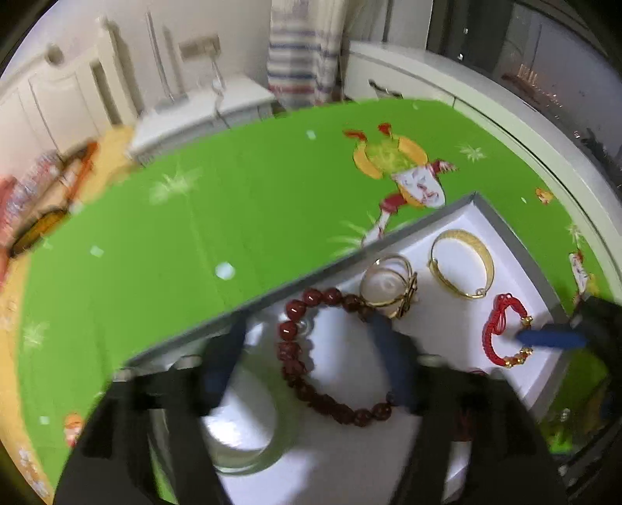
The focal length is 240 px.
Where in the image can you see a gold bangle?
(462, 264)

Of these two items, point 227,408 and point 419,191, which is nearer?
point 227,408

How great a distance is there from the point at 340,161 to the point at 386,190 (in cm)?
5.7

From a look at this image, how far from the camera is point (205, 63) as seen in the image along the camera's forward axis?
2.370 feet

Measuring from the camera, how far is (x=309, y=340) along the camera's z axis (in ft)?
0.447

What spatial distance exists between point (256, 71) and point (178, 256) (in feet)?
3.697

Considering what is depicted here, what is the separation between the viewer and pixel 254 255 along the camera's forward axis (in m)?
0.171

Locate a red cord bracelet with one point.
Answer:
(501, 330)

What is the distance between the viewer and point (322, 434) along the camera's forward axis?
0.353ft

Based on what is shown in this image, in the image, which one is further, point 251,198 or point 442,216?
point 251,198

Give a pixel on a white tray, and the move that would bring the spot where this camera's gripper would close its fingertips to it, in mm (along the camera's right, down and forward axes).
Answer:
(501, 229), offset (164, -57, 26)

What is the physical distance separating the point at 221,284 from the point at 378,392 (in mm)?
123

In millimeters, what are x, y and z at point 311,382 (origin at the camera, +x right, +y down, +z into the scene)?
(0, 72, 124)

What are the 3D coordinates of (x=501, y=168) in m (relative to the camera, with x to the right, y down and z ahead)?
(0.274, -0.125, 0.247)

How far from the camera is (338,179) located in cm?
21.4

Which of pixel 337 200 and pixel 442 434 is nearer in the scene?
pixel 442 434

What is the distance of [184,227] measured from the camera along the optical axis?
18.6 centimetres

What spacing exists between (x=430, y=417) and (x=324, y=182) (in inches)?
7.77

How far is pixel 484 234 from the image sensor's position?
0.174 metres

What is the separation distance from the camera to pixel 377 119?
0.283 meters
